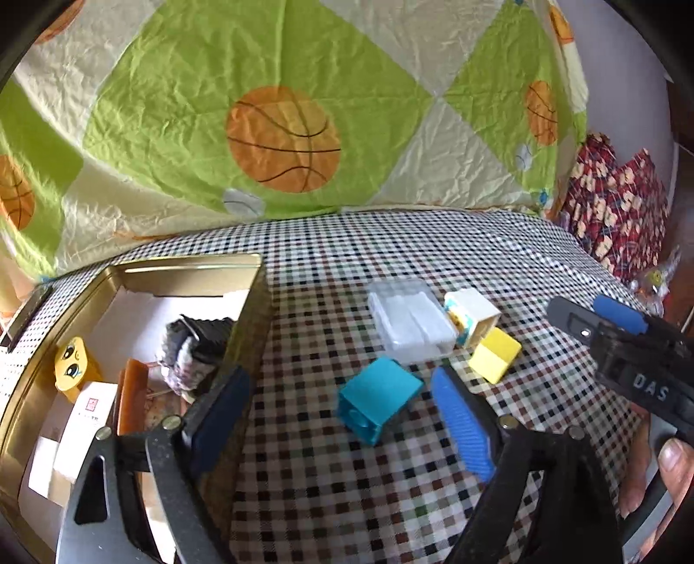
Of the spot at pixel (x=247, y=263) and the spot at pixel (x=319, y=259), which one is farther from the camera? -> the spot at pixel (x=319, y=259)
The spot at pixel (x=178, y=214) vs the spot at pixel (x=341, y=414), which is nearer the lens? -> the spot at pixel (x=341, y=414)
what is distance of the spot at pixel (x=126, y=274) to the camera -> 22.0 cm
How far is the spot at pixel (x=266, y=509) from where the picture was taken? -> 10.3 cm
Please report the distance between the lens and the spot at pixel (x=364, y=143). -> 33.5 cm
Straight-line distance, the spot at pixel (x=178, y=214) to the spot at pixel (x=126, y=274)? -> 15.5 cm
